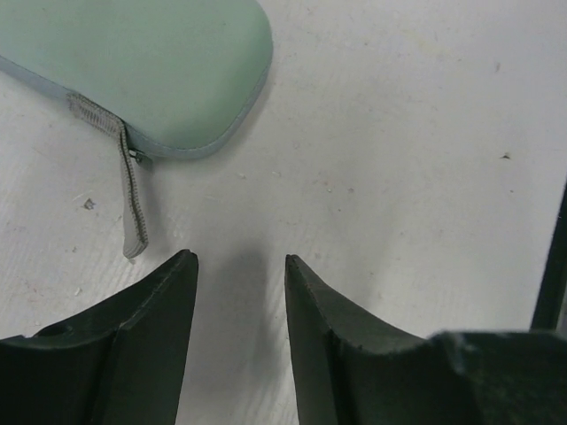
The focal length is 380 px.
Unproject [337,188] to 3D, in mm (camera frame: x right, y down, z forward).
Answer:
(26, -12, 190)

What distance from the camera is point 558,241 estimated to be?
214mm

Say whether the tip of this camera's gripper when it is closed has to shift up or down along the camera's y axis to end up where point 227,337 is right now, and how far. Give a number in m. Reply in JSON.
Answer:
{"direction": "down", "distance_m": 0.037}

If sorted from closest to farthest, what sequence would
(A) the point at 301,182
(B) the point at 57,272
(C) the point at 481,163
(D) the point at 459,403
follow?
1. (D) the point at 459,403
2. (B) the point at 57,272
3. (A) the point at 301,182
4. (C) the point at 481,163

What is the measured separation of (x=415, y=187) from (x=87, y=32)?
0.523 ft

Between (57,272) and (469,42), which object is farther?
(469,42)

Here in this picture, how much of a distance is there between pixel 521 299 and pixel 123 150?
20.4cm

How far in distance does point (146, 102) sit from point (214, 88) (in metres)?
0.024

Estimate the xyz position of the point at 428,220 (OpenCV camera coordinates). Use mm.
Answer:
(72, 4, 199)

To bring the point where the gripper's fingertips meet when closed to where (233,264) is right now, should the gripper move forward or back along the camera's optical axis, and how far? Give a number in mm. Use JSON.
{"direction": "forward", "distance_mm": 25}

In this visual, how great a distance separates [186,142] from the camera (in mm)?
136

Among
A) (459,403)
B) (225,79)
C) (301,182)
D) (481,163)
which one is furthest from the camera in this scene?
(481,163)

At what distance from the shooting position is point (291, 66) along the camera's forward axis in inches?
7.62

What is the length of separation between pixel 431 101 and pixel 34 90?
19.5cm

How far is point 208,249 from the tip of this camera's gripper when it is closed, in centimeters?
2.9

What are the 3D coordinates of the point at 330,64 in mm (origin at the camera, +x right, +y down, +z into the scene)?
(23, -76, 198)

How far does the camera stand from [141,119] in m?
0.130

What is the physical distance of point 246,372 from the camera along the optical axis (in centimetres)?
16.9

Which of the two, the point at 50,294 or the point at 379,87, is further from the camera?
the point at 379,87

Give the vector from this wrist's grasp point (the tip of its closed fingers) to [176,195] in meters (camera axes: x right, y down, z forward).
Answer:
(-0.031, -0.027, 0.024)

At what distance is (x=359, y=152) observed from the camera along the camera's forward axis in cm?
19.5

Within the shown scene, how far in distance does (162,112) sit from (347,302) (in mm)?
88

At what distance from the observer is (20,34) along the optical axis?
0.382 ft

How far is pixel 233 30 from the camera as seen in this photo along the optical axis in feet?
0.443

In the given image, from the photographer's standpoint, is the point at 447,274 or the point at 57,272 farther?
the point at 447,274

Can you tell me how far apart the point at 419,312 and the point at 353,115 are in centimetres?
10.2

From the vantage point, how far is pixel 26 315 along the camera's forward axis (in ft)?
0.496
